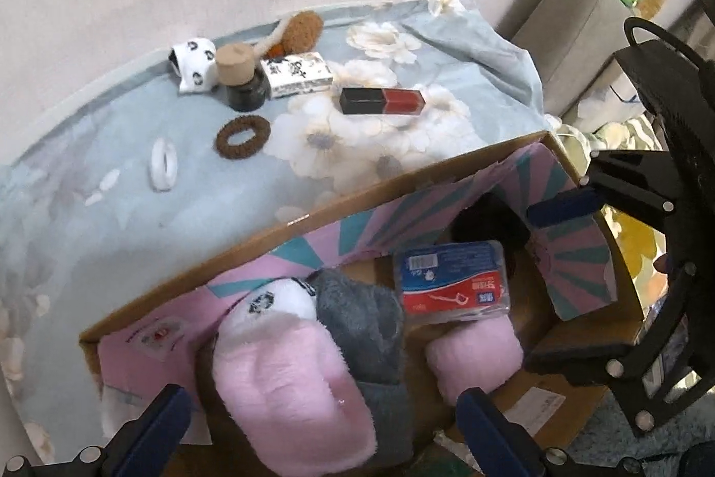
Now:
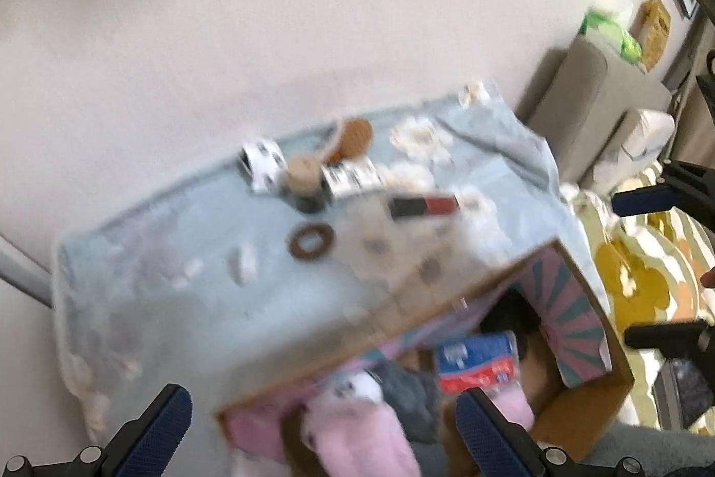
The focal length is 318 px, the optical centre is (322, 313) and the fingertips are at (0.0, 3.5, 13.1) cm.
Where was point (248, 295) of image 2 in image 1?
[165, 203]
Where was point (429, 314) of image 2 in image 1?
[380, 195]
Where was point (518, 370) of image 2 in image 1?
[506, 291]
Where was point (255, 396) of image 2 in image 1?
[123, 308]
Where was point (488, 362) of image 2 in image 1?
[467, 277]
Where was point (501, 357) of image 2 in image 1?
[484, 271]
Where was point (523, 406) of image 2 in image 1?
[510, 339]
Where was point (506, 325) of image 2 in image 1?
[487, 234]
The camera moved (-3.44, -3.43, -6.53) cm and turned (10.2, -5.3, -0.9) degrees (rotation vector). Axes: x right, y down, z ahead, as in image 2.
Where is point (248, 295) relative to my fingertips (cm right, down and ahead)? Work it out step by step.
In image 1: (165, 203)
Lens distortion: too large to triangulate
Estimated depth ≈ 32.7 cm
Right of the camera = (x − centre x) × depth ÷ focal length = (248 − 322) × 32.7 ÷ 318 = -7.6 cm
Down from the camera = (y − centre y) × depth ÷ focal length = (295 − 313) × 32.7 ÷ 318 = -1.9 cm
From the fingertips = (right, down, depth) − fingertips = (-7.6, -1.9, 32.7) − (0.0, 3.5, 13.1) = (-7.6, -5.4, 19.6) cm
Between the fingers? no
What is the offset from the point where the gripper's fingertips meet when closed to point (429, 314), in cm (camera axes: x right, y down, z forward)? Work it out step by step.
In image 1: (380, 195)
Lens distortion: too large to triangulate
Estimated depth ≈ 22.0 cm
Right of the camera ≈ 7.7 cm
Down from the camera ≈ 0.1 cm
From the fingertips = (right, down, depth) − fingertips = (7.7, 0.1, 22.0) − (0.0, 3.5, 13.1) = (7.7, -3.4, 8.9) cm
Between the fingers? no
